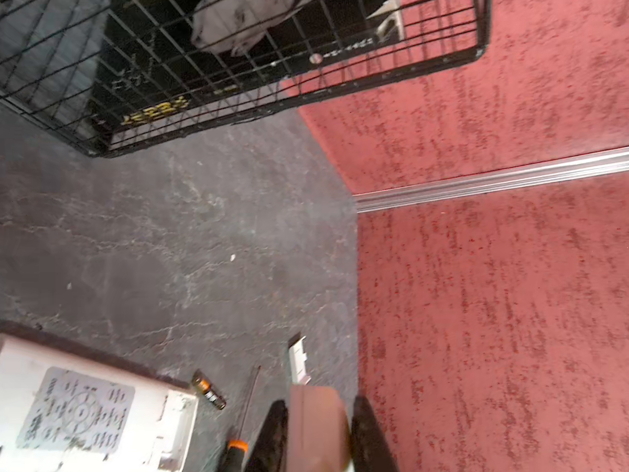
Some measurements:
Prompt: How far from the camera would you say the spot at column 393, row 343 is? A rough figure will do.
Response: 78cm

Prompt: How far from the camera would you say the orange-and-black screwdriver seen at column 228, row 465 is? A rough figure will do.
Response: 33cm

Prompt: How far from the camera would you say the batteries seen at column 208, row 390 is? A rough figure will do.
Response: 32cm

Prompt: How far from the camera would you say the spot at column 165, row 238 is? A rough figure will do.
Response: 30cm

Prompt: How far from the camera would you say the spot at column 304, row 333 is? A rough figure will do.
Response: 52cm

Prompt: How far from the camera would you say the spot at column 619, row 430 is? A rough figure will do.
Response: 59cm

